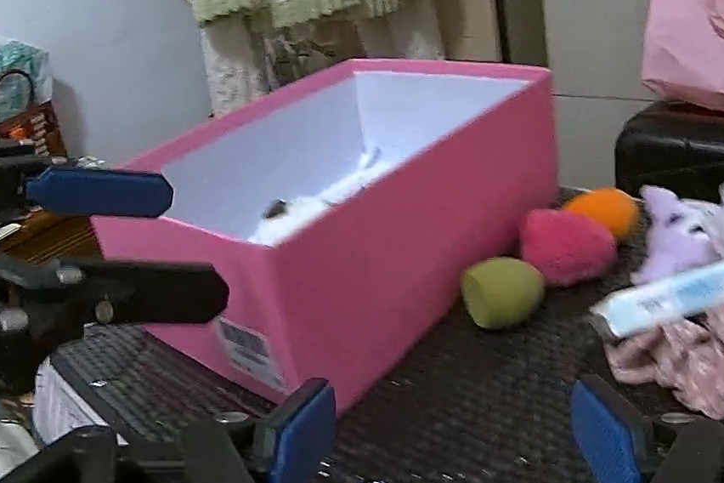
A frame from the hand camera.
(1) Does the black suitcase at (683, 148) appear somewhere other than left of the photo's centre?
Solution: yes
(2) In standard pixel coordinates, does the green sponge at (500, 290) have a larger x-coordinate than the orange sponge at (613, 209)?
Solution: no
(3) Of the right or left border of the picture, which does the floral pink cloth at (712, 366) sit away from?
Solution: left
